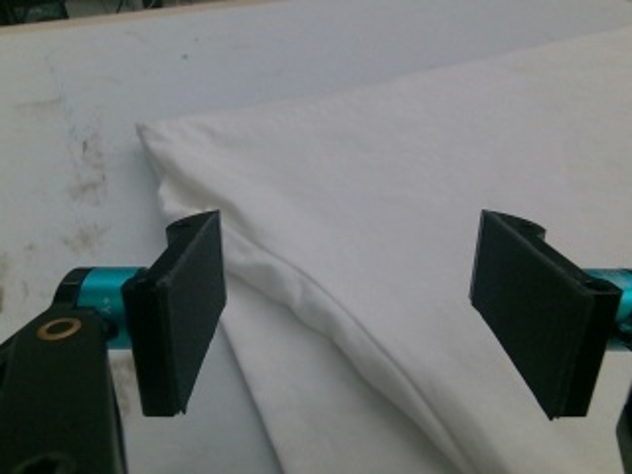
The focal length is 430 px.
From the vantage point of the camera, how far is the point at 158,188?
21.7 centimetres

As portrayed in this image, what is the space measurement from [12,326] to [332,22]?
13.98 inches

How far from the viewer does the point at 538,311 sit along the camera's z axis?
0.085 metres

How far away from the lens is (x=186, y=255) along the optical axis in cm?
8.3

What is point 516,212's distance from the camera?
0.220 meters

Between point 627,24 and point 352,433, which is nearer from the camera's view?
point 352,433

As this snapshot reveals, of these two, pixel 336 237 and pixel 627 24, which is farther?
pixel 627 24

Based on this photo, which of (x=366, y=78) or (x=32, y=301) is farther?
(x=366, y=78)

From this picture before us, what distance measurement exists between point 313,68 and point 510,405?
10.54 inches

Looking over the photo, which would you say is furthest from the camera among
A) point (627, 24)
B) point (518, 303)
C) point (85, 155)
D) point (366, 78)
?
point (627, 24)

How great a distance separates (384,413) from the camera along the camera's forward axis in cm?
14.4

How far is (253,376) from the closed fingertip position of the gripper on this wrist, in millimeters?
69

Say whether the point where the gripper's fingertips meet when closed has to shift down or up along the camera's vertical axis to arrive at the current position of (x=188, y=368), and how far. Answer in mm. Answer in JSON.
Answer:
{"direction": "down", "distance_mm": 23}

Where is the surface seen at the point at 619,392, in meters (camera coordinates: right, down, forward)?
(0.106, 0.054, 0.150)

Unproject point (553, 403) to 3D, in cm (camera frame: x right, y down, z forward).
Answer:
(4.4, 3.1, 7.9)

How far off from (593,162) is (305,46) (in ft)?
0.758

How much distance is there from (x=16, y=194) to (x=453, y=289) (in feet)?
0.701

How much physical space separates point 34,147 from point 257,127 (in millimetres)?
127

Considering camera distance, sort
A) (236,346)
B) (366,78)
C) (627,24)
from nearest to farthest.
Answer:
(236,346), (366,78), (627,24)

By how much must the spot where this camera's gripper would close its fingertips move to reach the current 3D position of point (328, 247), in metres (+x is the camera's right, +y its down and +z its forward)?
(-0.003, 0.003, 0.084)

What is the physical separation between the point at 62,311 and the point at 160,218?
13.7 centimetres

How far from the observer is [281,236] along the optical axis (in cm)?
19.9

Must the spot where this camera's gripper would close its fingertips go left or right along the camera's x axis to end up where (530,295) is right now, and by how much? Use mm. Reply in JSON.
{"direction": "right", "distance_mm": 35}

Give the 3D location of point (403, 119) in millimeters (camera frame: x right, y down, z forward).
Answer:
(57, -77, 280)

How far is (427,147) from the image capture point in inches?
10.14

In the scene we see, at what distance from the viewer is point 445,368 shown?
157 millimetres

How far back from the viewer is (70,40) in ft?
1.120
